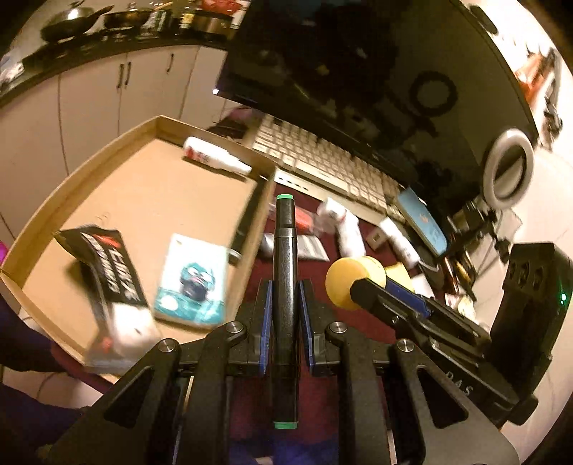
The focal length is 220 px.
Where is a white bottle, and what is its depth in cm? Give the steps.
Location: (211, 157)
Endpoints: (212, 169), (221, 147)
Size in pixels = √((221 − 212)² + (169 − 147)²) = 24 px
True size ≈ 3.1 cm
Depth = focal length × true size / size in pixels = 220 × 3.1 / 24 = 28.4 cm
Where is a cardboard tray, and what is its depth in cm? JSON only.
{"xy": [150, 193], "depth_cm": 21.6}
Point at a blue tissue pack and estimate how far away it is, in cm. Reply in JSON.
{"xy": [193, 279], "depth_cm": 16.4}
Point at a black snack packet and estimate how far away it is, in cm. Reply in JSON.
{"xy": [104, 272], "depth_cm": 10.7}
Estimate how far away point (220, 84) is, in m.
0.334
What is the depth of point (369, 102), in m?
0.343
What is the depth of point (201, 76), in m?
1.223
